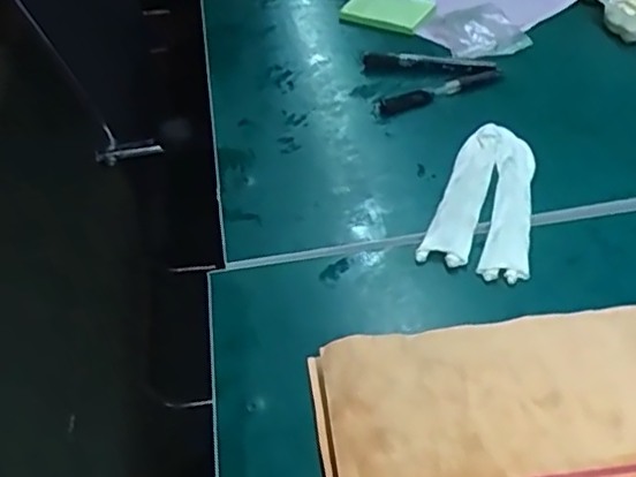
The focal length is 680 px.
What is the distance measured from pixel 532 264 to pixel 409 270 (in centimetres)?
9.0

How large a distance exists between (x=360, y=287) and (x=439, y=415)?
0.424ft

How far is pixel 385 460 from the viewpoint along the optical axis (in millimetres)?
385

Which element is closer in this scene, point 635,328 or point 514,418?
point 514,418

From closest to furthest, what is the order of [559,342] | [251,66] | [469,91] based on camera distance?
[559,342] < [469,91] < [251,66]

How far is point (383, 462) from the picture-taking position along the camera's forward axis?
38.5cm

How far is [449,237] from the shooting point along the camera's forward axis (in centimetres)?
52.1

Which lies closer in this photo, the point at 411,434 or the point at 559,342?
the point at 411,434

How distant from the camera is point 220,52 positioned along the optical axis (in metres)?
0.781

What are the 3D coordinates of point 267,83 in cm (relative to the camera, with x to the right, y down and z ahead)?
(-5.3, -16.2, 71.4)

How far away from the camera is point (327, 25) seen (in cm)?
80.4

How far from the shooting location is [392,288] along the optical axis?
0.501 meters

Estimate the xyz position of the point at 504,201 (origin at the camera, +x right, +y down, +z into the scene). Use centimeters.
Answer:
(15.0, -3.0, 54.8)

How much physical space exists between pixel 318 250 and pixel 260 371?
0.381ft

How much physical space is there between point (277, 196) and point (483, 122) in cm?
20.0

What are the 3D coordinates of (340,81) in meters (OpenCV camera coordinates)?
(0.023, -0.164, 0.709)

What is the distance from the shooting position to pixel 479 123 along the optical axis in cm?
61.3

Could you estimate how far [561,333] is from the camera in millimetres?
447

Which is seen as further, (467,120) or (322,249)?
(467,120)

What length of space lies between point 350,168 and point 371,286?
138mm

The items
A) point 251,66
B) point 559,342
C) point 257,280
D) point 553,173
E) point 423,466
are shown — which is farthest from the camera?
point 251,66

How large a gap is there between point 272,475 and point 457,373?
0.420 ft

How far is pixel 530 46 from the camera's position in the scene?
719mm
